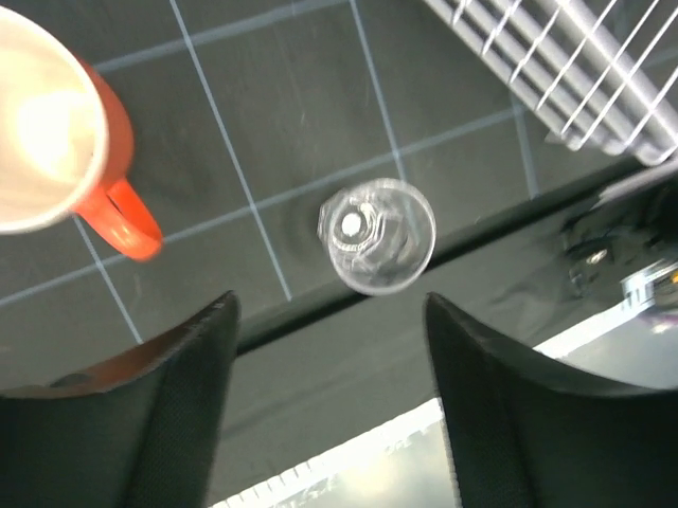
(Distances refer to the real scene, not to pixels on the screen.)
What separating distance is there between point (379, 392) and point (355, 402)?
0.02 m

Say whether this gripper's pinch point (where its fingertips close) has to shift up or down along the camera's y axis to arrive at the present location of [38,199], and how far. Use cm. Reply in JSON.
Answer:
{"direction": "up", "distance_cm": 4.4}

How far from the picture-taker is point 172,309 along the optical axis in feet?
0.92

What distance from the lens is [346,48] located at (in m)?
0.28

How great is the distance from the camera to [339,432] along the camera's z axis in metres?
0.33

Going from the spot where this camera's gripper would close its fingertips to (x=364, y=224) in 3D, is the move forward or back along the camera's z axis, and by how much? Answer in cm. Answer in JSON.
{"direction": "forward", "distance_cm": 14.9}

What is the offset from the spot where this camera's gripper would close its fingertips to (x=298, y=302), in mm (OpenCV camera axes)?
(-27, 15, 156)

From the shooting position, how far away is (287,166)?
0.28 meters

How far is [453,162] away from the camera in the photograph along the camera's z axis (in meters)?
0.31

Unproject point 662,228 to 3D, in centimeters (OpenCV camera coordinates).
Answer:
(26.9, -2.4, 34.2)

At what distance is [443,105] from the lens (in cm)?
30.2

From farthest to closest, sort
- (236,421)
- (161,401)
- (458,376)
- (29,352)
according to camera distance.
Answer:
(236,421), (29,352), (458,376), (161,401)

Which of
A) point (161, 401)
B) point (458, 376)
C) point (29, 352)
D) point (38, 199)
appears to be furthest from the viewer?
point (29, 352)

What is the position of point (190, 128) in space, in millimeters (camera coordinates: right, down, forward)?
(-95, -81, 262)

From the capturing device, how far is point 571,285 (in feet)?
1.17

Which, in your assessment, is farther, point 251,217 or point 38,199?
point 251,217

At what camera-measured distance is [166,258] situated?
0.900ft

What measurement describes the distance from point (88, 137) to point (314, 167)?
0.14m

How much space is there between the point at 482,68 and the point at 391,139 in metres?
0.09

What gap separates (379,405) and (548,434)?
282mm

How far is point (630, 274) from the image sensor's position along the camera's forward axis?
14.67 inches

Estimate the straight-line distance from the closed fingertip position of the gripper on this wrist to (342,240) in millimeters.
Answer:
151

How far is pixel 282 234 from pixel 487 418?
0.22m

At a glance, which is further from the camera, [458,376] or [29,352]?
[29,352]

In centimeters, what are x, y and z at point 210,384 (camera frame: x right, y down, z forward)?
(-3.7, 3.7, 11.8)

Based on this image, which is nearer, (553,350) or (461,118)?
(461,118)

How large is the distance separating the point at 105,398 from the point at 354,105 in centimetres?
25.8
